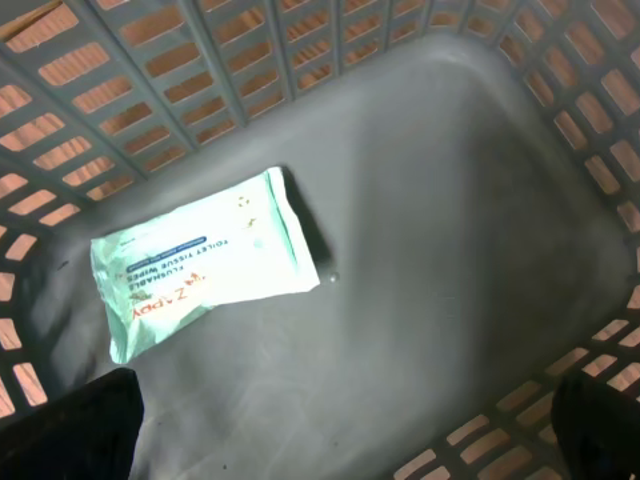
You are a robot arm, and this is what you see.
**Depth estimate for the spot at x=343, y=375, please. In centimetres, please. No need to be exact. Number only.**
27

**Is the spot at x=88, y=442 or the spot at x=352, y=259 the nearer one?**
spot at x=88, y=442

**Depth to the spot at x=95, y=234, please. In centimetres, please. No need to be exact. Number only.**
29

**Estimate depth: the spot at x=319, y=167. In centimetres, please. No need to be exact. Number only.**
29

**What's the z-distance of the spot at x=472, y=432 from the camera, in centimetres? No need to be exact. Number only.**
24

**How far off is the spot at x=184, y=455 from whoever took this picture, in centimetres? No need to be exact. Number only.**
27

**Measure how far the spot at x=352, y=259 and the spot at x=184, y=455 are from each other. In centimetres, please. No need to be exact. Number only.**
16

